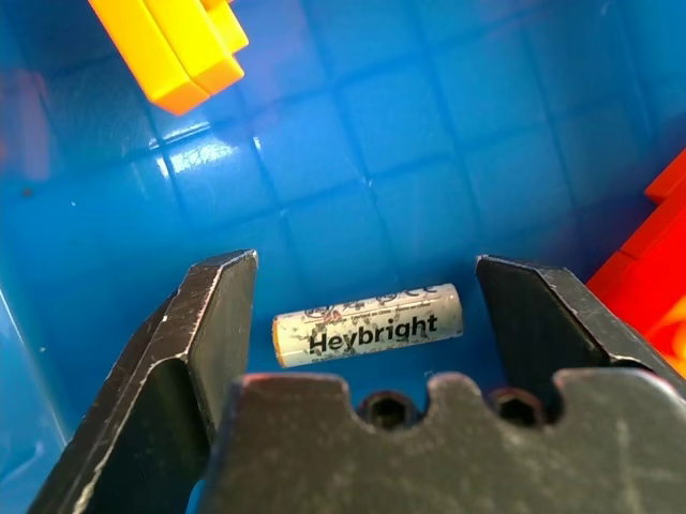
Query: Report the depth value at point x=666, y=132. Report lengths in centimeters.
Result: 10.5 centimeters
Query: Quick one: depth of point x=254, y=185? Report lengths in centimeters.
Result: 10.8 centimeters
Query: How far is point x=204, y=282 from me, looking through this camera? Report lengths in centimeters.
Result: 7.7 centimeters
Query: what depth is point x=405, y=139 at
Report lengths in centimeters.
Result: 10.6 centimeters
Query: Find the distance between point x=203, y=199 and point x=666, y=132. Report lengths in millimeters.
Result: 118 millimeters
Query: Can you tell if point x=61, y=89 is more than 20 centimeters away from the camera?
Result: No
